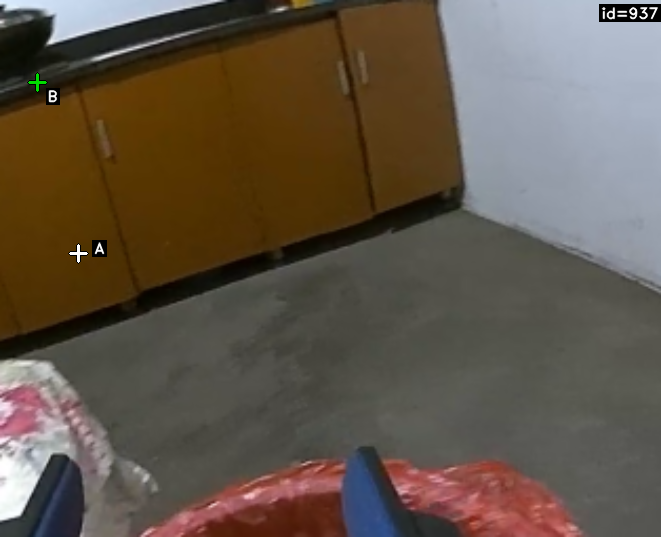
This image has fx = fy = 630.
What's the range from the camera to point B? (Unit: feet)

4.9

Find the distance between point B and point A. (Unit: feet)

1.7

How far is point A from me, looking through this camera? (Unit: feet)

5.5

